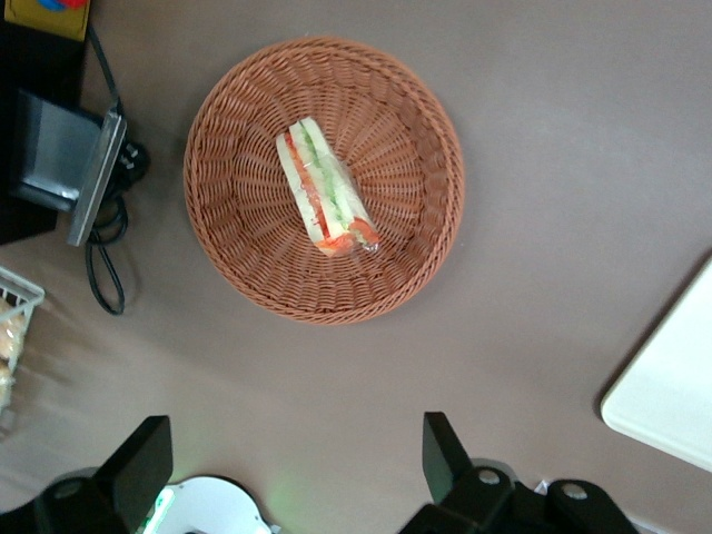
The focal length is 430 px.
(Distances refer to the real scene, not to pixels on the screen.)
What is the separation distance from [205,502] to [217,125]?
0.554 metres

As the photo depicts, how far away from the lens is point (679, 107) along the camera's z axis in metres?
0.432

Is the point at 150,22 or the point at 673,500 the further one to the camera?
the point at 673,500

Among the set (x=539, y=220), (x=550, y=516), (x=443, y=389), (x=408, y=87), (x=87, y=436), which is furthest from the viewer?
(x=87, y=436)

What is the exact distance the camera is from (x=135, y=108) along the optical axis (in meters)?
0.494

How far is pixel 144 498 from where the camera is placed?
123 millimetres

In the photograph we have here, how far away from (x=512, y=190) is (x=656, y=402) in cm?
32.8

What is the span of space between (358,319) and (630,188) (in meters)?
0.327

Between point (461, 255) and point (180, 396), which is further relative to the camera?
point (180, 396)

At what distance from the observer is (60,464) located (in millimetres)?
690

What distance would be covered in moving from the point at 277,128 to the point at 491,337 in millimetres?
353

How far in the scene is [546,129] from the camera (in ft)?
1.483

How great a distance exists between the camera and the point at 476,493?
99 millimetres

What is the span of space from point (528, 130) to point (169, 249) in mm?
447

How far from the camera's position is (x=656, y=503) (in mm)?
586

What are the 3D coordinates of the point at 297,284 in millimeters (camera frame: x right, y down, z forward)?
(-74, 14, 518)

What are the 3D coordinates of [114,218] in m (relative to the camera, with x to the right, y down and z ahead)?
(-0.301, -0.066, 0.527)

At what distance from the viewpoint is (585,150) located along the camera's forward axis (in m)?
0.454

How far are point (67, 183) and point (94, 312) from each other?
19.7 centimetres

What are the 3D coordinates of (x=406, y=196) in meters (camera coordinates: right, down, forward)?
(0.053, -0.085, 0.479)

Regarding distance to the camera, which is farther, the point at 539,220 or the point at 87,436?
the point at 87,436

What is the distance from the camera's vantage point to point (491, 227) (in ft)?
1.613

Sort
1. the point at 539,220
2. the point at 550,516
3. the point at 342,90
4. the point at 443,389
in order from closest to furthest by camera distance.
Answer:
the point at 550,516 → the point at 342,90 → the point at 539,220 → the point at 443,389
